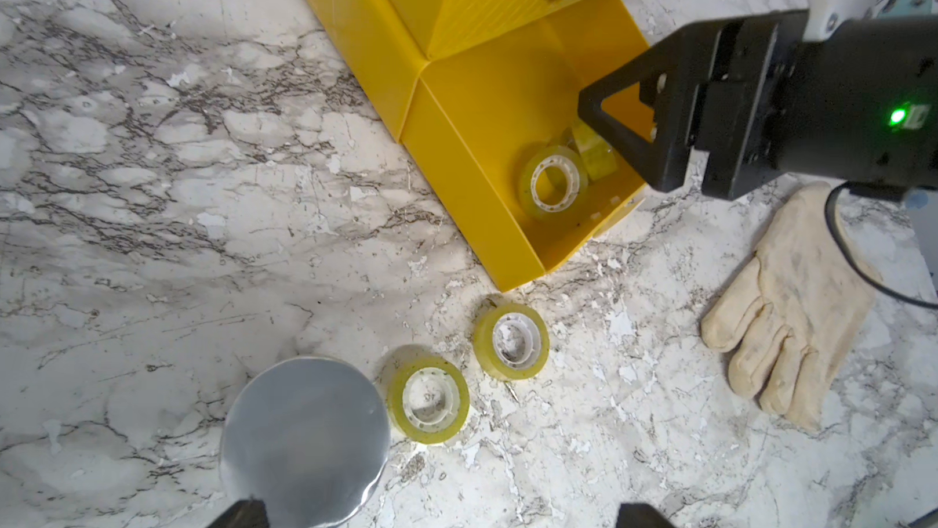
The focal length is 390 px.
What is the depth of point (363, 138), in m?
0.268
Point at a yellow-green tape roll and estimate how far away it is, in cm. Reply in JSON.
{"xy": [511, 334], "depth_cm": 27.5}
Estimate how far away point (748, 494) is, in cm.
31.1
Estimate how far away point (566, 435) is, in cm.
27.1
